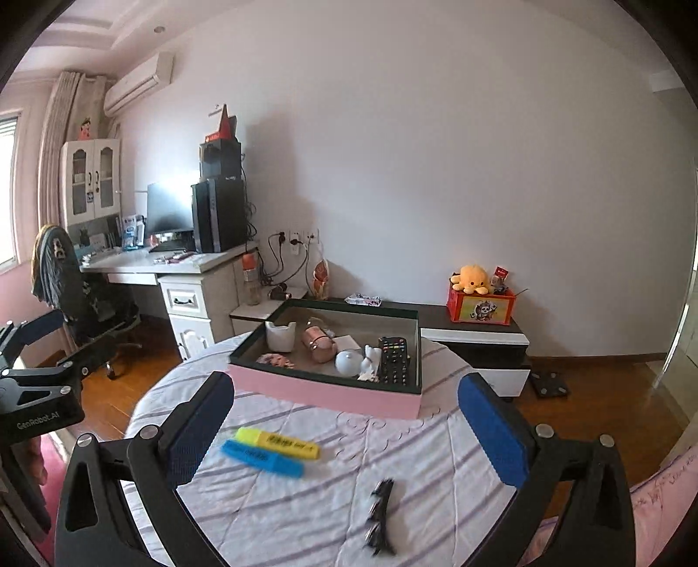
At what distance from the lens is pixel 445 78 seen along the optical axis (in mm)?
989

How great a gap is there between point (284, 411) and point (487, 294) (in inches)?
45.56

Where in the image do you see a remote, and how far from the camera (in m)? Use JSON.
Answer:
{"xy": [394, 360], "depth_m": 0.407}

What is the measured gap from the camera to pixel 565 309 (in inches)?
50.32

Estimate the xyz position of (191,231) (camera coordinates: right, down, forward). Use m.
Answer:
(-0.964, -0.427, 1.478)

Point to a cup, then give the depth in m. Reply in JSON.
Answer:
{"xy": [280, 336], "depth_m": 0.457}

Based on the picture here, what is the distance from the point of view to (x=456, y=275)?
1.26 m

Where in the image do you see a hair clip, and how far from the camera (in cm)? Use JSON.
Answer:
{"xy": [380, 517], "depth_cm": 19.4}

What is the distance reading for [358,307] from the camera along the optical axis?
54.6 cm

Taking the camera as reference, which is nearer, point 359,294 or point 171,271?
point 171,271

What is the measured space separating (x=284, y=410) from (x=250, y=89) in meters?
1.71

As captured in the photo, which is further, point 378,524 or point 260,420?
point 260,420

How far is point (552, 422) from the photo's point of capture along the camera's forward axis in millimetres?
985

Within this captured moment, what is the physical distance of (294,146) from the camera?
1.28m

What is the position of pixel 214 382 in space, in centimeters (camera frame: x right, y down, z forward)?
(-5.0, 3.2, 9.2)

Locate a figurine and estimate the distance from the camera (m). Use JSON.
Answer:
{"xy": [349, 362], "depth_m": 0.388}

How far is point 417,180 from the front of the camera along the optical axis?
4.050ft

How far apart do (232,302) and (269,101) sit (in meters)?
1.16

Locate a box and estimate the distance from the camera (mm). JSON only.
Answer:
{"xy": [325, 393], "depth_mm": 343}

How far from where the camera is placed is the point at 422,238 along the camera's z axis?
52.56 inches

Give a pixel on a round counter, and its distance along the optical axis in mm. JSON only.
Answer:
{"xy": [306, 502], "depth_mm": 217}

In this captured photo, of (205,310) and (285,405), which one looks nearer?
(285,405)

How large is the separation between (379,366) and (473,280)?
0.97m
